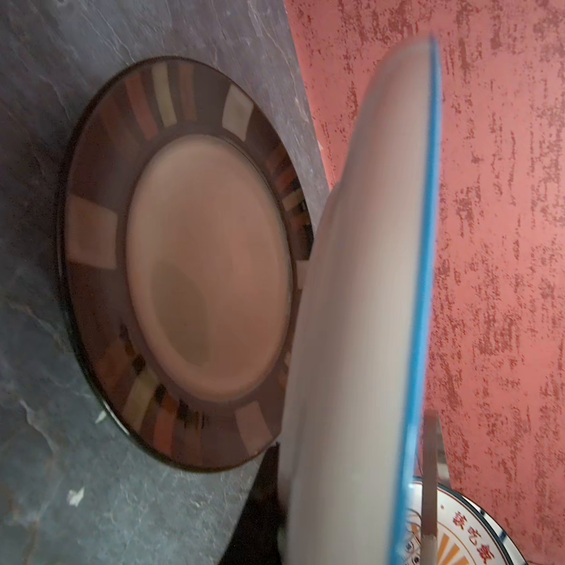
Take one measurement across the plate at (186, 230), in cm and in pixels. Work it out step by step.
Real span ≈ 18.9 cm
Edge pixels: (145, 449), (211, 68)
Apparent span = √((211 − 145)² + (449 − 68)²) = 387 px
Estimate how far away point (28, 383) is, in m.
0.119
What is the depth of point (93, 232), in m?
0.121
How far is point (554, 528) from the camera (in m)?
0.652
